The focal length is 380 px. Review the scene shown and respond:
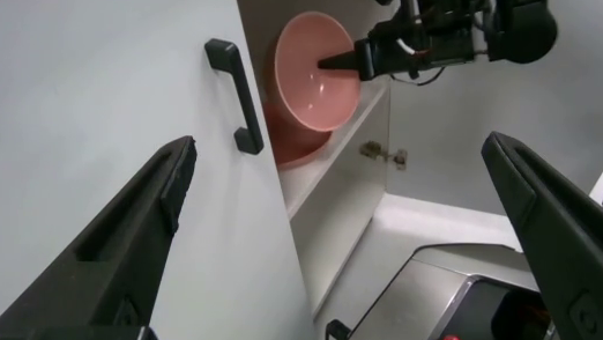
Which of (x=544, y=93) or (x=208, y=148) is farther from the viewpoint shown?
(x=544, y=93)

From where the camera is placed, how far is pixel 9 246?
0.194 metres

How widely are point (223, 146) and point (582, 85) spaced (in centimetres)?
55.9

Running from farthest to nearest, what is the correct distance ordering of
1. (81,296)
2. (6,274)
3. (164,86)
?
1. (164,86)
2. (6,274)
3. (81,296)

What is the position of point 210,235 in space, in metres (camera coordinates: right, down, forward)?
(-0.079, 0.057, 0.330)

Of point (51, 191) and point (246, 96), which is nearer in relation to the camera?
point (51, 191)

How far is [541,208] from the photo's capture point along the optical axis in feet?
0.310

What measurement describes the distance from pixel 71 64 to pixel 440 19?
1.169 ft

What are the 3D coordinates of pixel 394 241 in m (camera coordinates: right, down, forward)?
(0.222, 0.170, 0.892)

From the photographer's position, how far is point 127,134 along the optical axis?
0.774 feet

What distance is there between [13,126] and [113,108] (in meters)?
0.052

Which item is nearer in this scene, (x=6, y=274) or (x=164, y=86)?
(x=6, y=274)

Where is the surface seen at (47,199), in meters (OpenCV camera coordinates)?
(-0.135, 0.016, 0.204)

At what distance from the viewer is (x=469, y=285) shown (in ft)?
1.846

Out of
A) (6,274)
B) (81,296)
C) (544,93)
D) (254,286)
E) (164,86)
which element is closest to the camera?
(81,296)

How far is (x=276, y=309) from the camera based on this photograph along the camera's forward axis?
0.482 m

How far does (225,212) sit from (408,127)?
479 millimetres

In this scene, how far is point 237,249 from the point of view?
0.371 metres

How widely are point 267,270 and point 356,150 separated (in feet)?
1.414

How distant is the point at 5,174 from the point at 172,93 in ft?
0.349

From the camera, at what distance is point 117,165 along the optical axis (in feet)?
0.771

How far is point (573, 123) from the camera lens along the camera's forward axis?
1.959 feet

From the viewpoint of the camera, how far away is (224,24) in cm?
28.2
